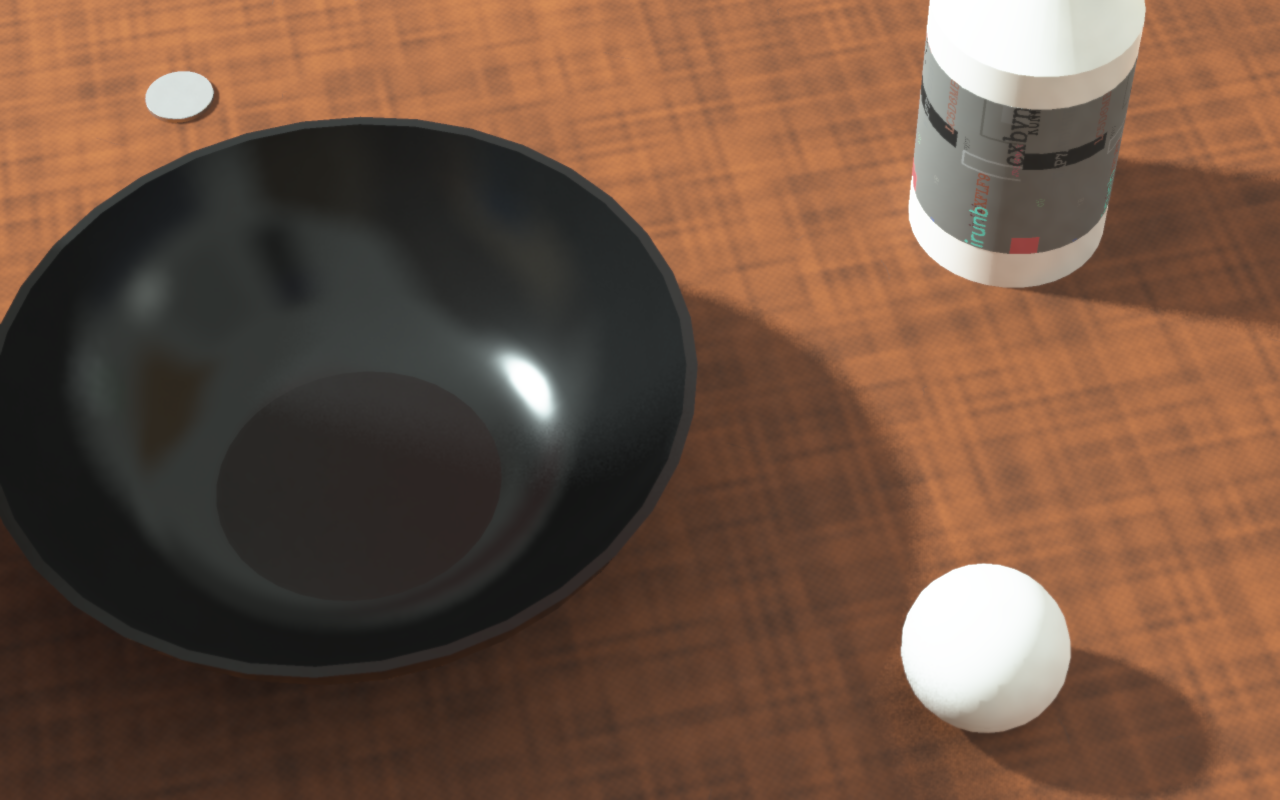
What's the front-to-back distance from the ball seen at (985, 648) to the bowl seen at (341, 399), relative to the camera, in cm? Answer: 9.7 cm
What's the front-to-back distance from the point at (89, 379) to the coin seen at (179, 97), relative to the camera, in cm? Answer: 10.4 cm
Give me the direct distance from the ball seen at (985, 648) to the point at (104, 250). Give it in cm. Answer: 26.9 cm
